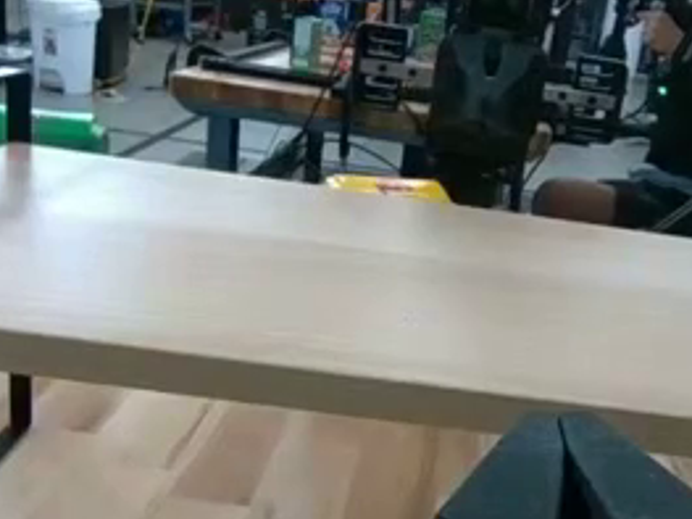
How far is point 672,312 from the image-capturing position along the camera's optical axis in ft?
0.94

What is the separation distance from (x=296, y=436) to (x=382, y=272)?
0.20 m

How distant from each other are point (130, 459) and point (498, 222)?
0.22 metres

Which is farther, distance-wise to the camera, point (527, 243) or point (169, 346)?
point (527, 243)

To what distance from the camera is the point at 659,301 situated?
0.30 m

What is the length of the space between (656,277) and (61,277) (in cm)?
21.0

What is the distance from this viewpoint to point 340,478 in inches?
17.27

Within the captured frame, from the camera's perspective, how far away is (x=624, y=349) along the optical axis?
0.827 feet

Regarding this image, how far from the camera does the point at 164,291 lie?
26.5cm

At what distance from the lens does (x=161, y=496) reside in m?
0.42

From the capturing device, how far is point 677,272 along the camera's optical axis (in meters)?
0.33

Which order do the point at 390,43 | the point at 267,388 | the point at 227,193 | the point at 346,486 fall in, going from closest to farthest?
the point at 267,388, the point at 227,193, the point at 346,486, the point at 390,43

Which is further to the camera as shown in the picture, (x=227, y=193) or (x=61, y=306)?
(x=227, y=193)

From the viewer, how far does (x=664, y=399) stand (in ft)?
0.73

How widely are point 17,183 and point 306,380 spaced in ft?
0.60

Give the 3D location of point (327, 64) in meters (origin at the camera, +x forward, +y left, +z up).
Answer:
(2.185, 0.037, 0.482)

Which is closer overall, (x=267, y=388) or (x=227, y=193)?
(x=267, y=388)

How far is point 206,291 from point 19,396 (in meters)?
0.26

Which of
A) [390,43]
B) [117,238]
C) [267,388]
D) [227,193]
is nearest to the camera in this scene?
[267,388]

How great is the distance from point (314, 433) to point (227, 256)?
207mm

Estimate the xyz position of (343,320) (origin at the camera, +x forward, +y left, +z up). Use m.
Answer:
(0.257, 0.000, -0.018)

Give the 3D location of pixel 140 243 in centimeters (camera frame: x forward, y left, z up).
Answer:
(30.1, 6.7, 0.5)

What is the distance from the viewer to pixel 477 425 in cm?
22.2
